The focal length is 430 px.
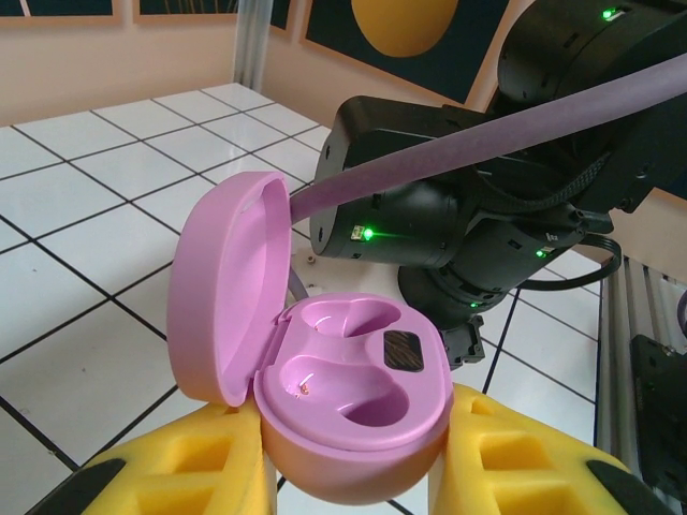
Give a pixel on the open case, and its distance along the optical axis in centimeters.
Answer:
(354, 397), 8.6 centimeters

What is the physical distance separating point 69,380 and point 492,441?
307 millimetres

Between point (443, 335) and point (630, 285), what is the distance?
471 mm

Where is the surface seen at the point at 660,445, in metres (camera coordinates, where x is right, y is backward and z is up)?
(0.281, -0.370, -0.164)

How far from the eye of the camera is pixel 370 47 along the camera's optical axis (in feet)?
2.321

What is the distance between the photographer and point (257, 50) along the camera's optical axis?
792mm

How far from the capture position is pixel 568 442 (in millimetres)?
67

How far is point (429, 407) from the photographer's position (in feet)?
0.251

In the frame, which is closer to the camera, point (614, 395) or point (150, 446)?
point (150, 446)

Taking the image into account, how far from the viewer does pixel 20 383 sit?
27.7 centimetres

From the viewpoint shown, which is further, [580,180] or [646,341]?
[646,341]

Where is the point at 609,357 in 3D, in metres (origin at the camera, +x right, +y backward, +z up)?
(0.290, -0.456, -0.106)

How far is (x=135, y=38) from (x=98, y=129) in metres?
0.161

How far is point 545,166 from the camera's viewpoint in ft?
0.568

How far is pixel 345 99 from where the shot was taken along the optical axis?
2.524 feet

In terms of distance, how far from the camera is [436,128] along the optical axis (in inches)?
6.78

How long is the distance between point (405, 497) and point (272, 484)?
249mm

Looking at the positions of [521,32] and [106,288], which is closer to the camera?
[521,32]
